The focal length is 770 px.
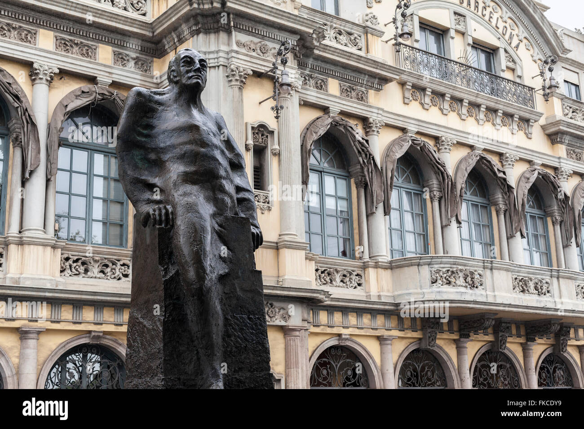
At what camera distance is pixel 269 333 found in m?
13.5

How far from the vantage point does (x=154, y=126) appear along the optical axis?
5.34m

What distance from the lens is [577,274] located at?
18.8 metres

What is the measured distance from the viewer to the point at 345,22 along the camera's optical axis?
16.8 metres

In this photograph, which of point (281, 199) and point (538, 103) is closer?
point (281, 199)

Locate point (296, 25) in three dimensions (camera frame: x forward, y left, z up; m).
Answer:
(14.86, -0.08, 3.64)

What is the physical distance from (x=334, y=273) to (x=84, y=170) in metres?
5.22

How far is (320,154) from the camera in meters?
16.5

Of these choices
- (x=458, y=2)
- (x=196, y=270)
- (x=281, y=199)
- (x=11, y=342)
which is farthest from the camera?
(x=458, y=2)

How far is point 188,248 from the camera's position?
4.75 metres

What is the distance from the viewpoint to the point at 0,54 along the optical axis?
42.7 feet

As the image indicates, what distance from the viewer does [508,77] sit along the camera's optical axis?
819 inches

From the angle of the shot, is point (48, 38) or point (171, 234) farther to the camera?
point (48, 38)

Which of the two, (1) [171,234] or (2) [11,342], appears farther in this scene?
(2) [11,342]

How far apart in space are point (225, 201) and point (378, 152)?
11973 mm

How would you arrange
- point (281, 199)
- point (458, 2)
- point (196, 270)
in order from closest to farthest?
point (196, 270)
point (281, 199)
point (458, 2)

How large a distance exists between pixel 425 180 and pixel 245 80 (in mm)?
5690

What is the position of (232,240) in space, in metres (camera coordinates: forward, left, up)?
(5.02, 0.39, -0.17)

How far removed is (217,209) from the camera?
507 centimetres

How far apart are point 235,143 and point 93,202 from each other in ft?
28.0

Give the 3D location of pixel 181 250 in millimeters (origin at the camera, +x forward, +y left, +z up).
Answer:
(4770, 684, -223)

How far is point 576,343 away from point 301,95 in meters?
10.0

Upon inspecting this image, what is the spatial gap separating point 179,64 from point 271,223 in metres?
8.69
